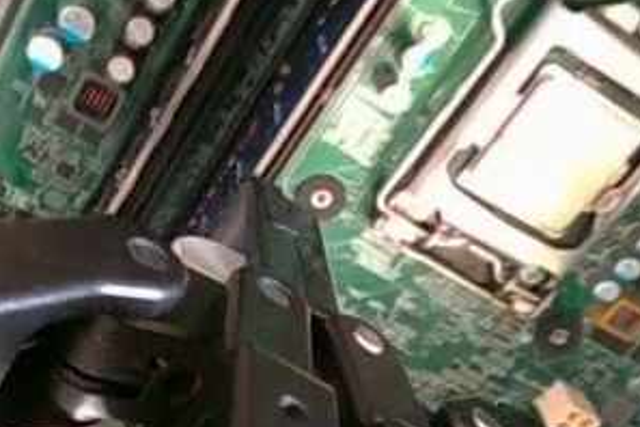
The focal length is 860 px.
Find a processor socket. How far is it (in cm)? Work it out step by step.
Location: (565, 124)
Endpoints: (440, 268), (639, 39)
Span in the image = √((639 - 440)² + (268 - 39)²) = 303 px
Actual span ≈ 6.7 cm
Distance from the camera = focal length · actual span / span in the image = 860 · 6.7 / 303 = 19.0 cm
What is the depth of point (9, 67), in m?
0.195
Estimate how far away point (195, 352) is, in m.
0.116
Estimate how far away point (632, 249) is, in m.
0.208
